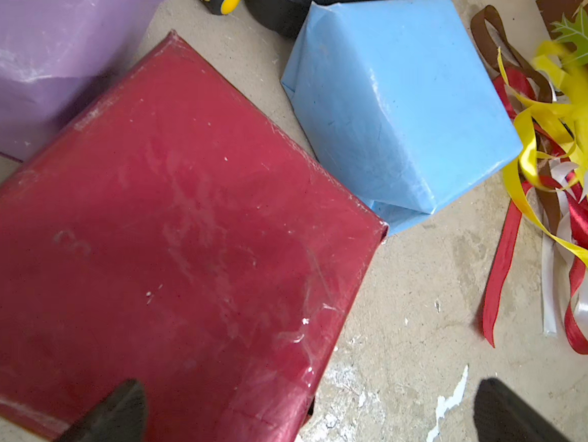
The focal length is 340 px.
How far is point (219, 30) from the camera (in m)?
0.25
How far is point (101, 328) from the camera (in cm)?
11.0
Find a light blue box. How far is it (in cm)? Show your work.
Location: (400, 114)
Edges: (345, 3), (448, 204)
Size in the image = sqrt((448 - 345)^2 + (204 - 3)^2) = 226 px
True size: about 12.8 cm
Distance = focal length * true size / size in the image = 340 * 12.8 / 226 = 19.3 cm
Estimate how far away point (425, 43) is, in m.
0.23
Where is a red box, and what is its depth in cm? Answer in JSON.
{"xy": [167, 253], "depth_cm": 12.5}
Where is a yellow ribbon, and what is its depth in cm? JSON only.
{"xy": [569, 122], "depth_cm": 41.0}
